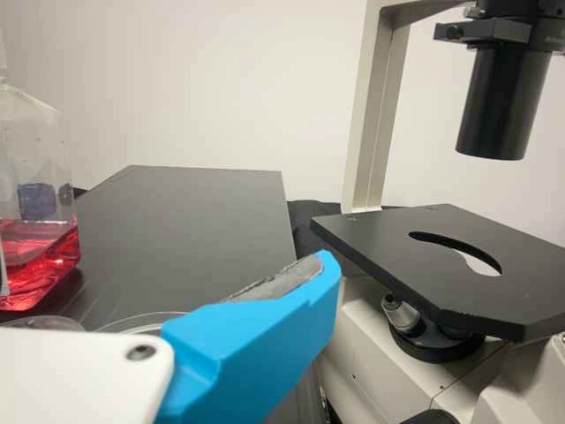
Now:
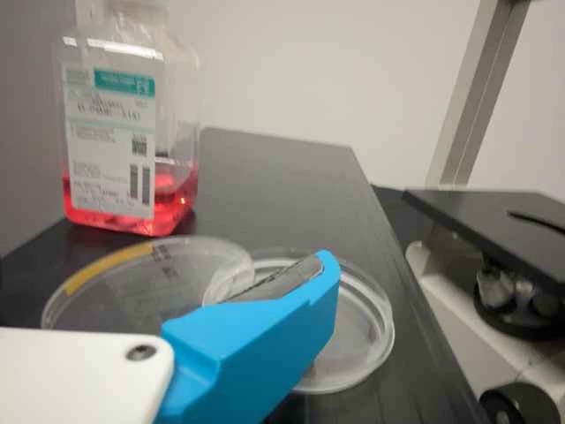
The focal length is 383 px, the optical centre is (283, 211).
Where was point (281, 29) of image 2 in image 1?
[208, 57]
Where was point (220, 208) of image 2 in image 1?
[110, 263]
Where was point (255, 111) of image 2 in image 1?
[193, 140]
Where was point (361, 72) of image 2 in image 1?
[293, 93]
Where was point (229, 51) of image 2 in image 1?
[158, 82]
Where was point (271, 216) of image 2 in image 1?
[167, 265]
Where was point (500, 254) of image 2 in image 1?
[391, 282]
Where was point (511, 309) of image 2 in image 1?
[420, 331]
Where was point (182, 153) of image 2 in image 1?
[41, 216]
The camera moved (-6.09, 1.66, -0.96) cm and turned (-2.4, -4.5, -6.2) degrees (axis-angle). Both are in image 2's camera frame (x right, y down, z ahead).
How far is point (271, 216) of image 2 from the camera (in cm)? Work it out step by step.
Same point in image 1: (167, 265)
Lens distortion: small
With the camera's turn undone = (167, 265) rotated by (2.4, 4.5, 6.2) degrees = (195, 237)
Shift in x = 195 - 271 = -76 px
Pixels from centre = 195 - 283 = -88 px
Depth = (focal length × move right - pixels from centre × move ahead) / shift = (383 × (-6.09) - (-88) × (-0.96)) / (-76) = (-2332.47 - 84.48) / (-76) = -2416.95 / (-76) = 31.8 cm
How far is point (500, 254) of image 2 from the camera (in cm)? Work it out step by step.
Same point in image 1: (391, 282)
Lens distortion: small
With the camera's turn undone = (391, 282) rotated by (2.4, 4.5, 6.2) degrees = (416, 280)
Shift in x = 416 - 500 = -84 px
Pixels from centre = 416 - 283 = 133 px
Depth = (focal length × move right - pixels from centre × move ahead) / shift = (383 × (-6.09) - 133 × (-0.96)) / (-84) = (-2332.47 - (-127.68)) / (-84) = -2204.79 / (-84) = 26.2 cm
